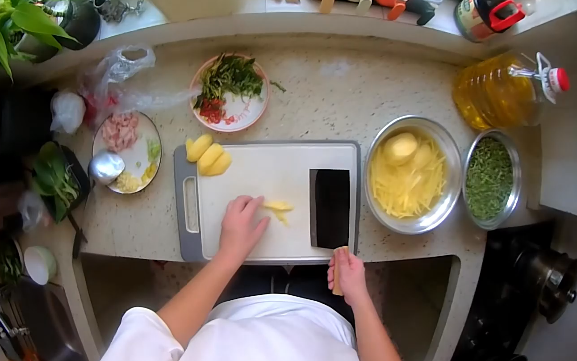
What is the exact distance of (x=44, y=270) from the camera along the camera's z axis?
0.557m

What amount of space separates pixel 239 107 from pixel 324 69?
221 millimetres

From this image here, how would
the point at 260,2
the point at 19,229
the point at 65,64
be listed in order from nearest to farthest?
the point at 260,2 < the point at 65,64 < the point at 19,229

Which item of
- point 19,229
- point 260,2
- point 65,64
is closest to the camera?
point 260,2

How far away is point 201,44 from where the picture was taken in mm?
555

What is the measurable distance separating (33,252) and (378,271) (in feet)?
5.415

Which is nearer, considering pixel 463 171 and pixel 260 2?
pixel 260 2

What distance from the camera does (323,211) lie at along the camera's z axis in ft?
2.021

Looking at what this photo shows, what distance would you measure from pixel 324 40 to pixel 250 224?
44.6cm

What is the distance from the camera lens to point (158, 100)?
1.779 ft

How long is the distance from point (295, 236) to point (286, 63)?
40.4 centimetres

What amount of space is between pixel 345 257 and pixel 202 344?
35.2cm

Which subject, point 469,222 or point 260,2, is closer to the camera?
point 260,2

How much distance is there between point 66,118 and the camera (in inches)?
19.74

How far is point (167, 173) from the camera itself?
0.629m

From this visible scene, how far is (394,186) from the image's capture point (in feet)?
1.984

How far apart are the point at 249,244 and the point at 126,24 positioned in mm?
547

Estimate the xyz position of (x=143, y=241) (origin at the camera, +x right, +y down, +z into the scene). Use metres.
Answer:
(-0.376, 0.160, 0.638)

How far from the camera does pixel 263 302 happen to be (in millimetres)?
547

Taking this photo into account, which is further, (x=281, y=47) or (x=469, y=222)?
(x=469, y=222)

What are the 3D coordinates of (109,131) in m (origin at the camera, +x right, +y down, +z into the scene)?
(-0.432, -0.124, 0.564)

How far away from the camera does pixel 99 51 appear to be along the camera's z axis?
0.501 metres

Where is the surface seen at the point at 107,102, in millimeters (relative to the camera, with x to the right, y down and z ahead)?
(-396, -179, 498)
